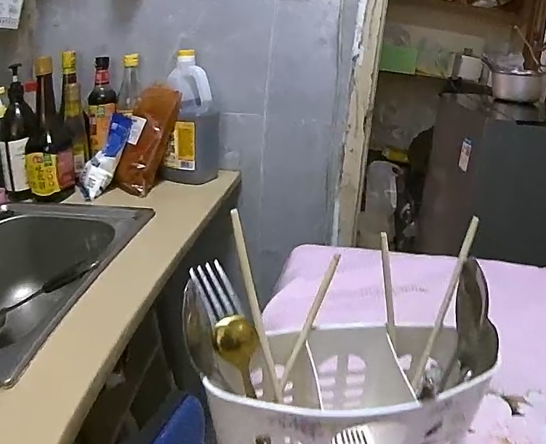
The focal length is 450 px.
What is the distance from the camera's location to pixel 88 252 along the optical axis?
0.746 metres

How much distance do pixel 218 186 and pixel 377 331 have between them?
61.3 cm

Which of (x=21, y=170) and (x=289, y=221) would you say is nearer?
(x=21, y=170)

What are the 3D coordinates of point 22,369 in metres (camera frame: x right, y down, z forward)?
(-0.270, 0.139, 0.397)

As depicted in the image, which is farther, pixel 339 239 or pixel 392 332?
pixel 339 239

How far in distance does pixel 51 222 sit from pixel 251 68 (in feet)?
1.560

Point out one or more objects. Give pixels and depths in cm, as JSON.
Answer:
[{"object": "gold spoon", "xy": [235, 340], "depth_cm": 27.1}, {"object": "steel spoon", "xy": [475, 318], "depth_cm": 26.1}, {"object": "fork", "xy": [217, 285], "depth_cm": 27.7}]

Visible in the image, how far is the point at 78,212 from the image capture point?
2.460ft

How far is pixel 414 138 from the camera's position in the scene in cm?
201.3

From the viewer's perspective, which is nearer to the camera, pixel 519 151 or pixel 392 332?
pixel 392 332

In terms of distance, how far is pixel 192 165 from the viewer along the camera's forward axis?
84.5cm

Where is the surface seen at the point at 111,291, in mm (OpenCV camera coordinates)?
(-205, 80, 532)

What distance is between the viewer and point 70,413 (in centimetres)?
35.2

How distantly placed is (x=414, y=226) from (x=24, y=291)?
1.564 metres

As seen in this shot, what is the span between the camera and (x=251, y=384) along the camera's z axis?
10.72 inches

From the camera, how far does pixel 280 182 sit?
3.081 ft

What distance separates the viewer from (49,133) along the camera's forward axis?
29.68 inches

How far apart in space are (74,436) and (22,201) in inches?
23.59
